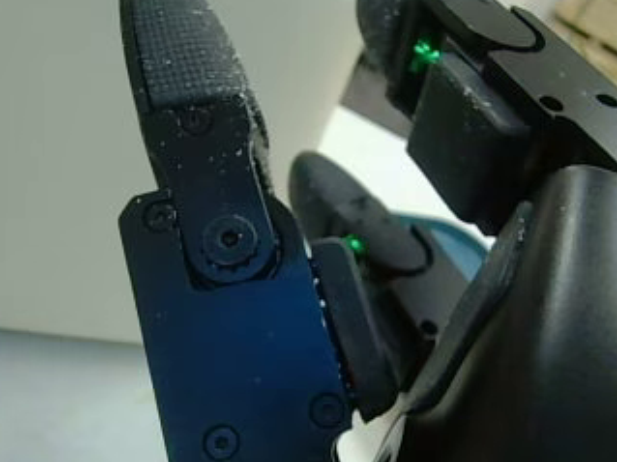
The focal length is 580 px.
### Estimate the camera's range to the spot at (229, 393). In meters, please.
Roughly 0.073 meters.

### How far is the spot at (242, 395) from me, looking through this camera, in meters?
Roughly 0.073 meters.

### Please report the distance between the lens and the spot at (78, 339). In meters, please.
Roughly 0.239 meters.

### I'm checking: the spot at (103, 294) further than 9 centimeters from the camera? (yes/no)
Yes.

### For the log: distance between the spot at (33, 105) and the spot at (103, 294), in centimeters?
Roughly 7.1 centimeters.

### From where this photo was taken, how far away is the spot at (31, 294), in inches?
Roughly 8.5 inches.

